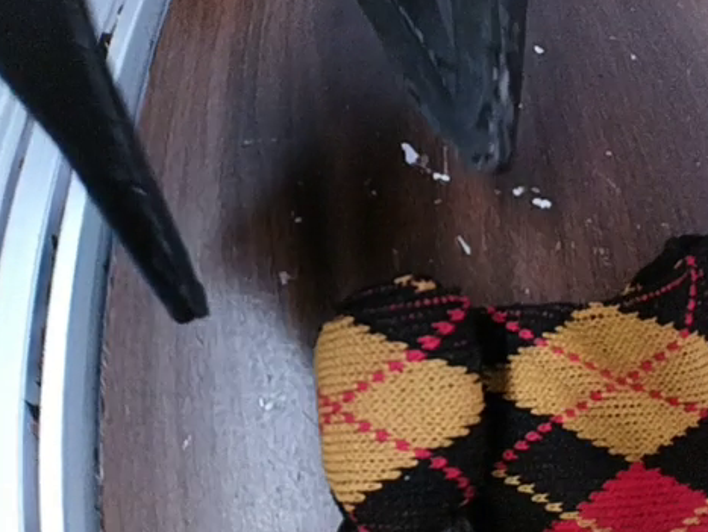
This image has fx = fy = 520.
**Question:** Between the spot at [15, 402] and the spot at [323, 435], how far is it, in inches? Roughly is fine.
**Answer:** 4 in.

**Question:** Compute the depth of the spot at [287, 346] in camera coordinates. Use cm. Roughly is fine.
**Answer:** 13 cm.

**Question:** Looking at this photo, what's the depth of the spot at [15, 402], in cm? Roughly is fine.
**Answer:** 14 cm.

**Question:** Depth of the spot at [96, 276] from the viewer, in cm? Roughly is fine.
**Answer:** 15 cm.

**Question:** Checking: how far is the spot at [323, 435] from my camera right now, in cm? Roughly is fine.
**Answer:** 9 cm.

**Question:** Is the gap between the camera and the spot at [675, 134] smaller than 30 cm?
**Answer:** Yes.

